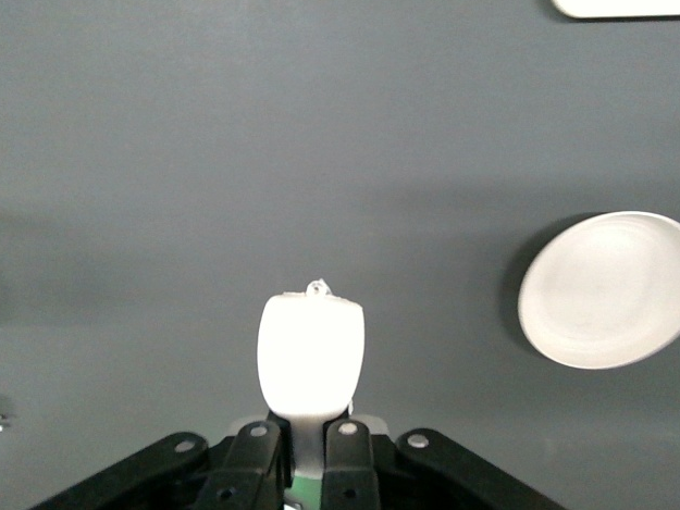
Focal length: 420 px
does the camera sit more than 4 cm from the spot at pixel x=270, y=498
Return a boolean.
True
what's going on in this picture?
a black gripper is at the bottom of the view with a bright white object by its fingers, and a round white plate sits to the right on a plain grey surface.
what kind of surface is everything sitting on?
a plain grey surface
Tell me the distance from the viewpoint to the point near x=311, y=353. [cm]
12.7 cm
